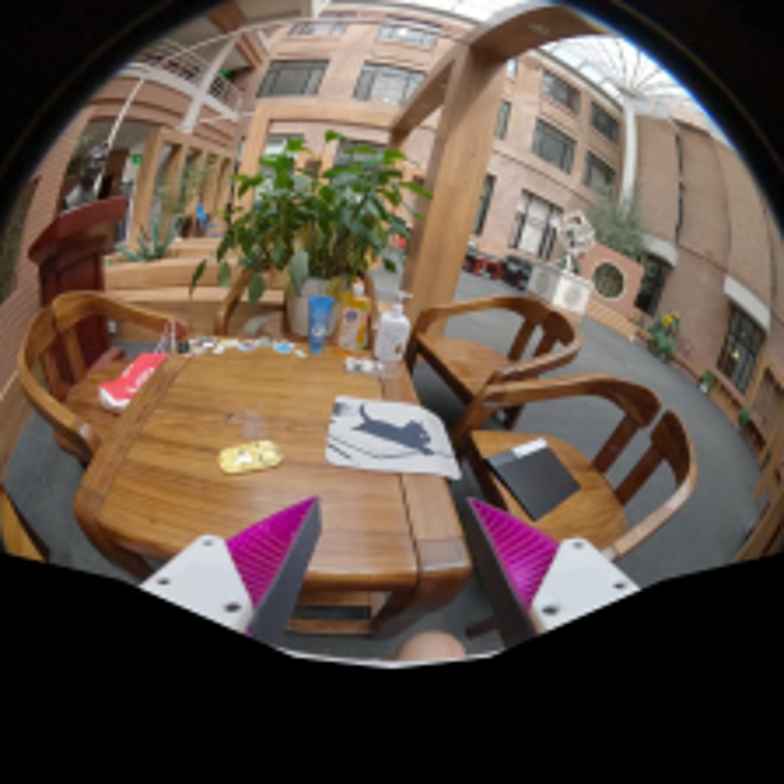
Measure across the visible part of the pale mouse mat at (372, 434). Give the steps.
Actual size ≈ 24.2 cm
Edges: (331, 430), (449, 443)
Apparent size = √((449 − 331)² + (443 − 430)²) = 119 px
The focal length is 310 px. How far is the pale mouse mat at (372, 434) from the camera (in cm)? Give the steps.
Distance from the camera = focal length × actual size / apparent size = 310 × 24.2 / 119 = 63.0 cm
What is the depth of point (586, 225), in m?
4.462
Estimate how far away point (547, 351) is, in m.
1.416
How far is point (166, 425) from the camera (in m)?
0.473
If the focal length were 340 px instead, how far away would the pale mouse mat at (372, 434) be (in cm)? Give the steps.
Distance from the camera = focal length × actual size / apparent size = 340 × 24.2 / 119 = 69.1 cm
